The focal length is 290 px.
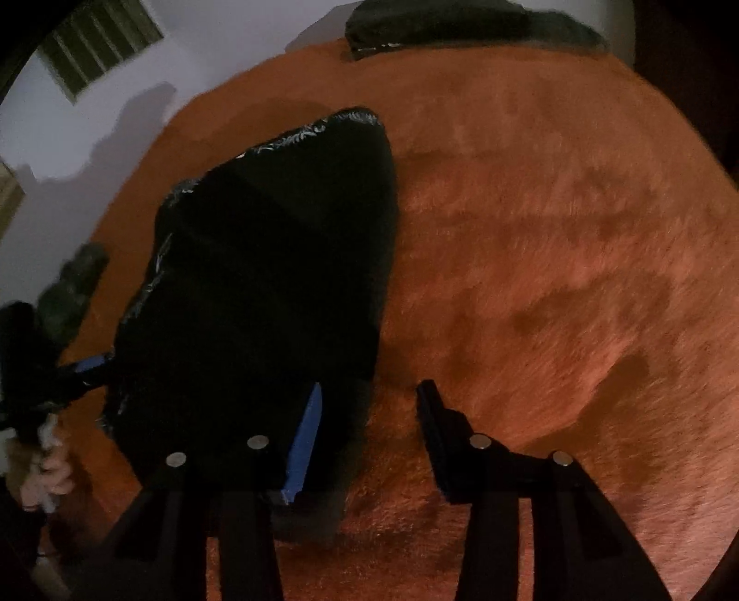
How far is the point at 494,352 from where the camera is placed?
11.2cm

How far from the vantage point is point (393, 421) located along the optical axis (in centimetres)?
11.3

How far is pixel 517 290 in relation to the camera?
0.120 metres

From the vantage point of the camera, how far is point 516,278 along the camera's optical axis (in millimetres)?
122

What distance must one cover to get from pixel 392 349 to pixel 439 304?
0.030m

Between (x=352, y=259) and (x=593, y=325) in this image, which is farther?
(x=352, y=259)

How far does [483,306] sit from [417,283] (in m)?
0.034

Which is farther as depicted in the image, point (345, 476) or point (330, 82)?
point (330, 82)

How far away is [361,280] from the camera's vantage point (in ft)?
0.472

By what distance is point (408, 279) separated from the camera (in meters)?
0.139

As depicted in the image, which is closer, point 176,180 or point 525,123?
point 525,123

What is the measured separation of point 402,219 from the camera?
6.12 inches

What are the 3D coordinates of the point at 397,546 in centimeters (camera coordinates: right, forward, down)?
(1.1, 8.8, 9.8)

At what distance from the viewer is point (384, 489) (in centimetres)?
10.1

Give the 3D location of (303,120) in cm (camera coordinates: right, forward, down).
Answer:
(-7.8, 26.5, -22.0)

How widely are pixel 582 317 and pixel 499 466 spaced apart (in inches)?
3.34

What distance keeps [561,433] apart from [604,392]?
28 mm
